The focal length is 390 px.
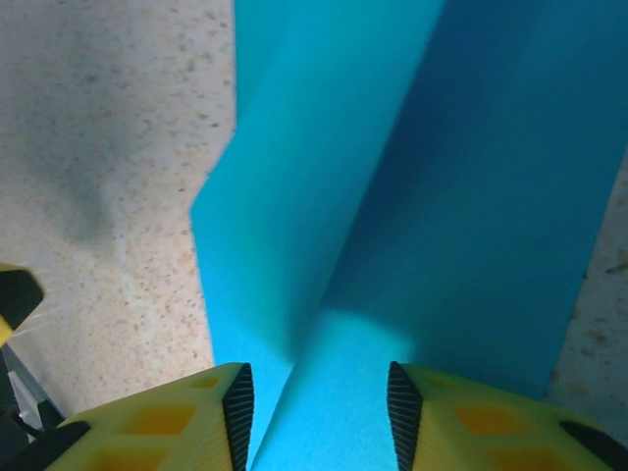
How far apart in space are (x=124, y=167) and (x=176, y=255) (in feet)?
0.163

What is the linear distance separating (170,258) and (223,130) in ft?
0.228

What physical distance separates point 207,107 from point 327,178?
5.2 cm

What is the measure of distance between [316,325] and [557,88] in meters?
0.084

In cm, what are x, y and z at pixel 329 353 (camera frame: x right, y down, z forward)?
(0.4, 3.4, 11.5)

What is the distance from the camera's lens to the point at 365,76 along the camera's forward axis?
0.279ft

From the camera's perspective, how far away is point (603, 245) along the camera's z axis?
0.065 metres

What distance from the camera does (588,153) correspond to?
0.206ft

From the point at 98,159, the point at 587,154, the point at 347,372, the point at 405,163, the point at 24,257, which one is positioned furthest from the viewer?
the point at 24,257

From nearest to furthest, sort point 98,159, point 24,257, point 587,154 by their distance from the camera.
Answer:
point 587,154, point 98,159, point 24,257

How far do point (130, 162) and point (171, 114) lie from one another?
4.2 cm

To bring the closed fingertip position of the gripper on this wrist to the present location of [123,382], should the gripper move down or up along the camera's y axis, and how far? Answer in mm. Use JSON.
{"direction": "down", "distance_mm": 59}

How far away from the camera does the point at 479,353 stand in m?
0.084

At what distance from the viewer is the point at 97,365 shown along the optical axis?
278 millimetres

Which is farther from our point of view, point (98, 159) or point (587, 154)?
point (98, 159)

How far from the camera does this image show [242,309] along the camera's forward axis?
139 mm

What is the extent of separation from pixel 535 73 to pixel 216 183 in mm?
98

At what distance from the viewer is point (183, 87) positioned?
0.129 metres

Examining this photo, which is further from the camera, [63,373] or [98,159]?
[63,373]

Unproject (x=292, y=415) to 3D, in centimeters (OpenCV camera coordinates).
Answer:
(-0.8, 6.2, 13.5)

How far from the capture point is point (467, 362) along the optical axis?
0.087 m

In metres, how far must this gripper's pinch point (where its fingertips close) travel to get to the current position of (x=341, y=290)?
0.025

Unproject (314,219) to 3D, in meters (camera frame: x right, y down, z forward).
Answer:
(0.000, -0.006, 0.106)

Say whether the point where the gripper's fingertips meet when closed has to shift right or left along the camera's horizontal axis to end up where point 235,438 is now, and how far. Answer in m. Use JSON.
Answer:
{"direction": "left", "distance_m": 0.018}

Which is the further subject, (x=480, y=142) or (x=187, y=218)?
(x=187, y=218)

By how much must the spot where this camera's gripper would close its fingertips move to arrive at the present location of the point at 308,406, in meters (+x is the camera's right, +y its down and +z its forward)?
(-0.004, 0.022, 0.036)

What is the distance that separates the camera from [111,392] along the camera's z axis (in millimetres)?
273
